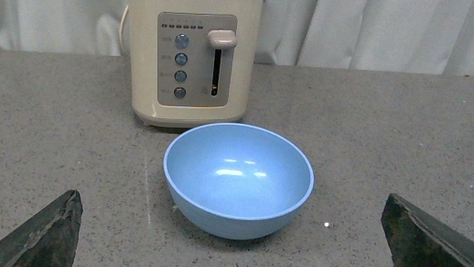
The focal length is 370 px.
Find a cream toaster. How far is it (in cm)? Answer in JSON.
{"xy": [194, 2], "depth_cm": 38.5}
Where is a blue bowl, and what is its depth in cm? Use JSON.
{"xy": [239, 181], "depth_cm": 39.5}
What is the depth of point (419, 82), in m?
0.688
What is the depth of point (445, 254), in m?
0.076
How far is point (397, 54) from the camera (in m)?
0.693
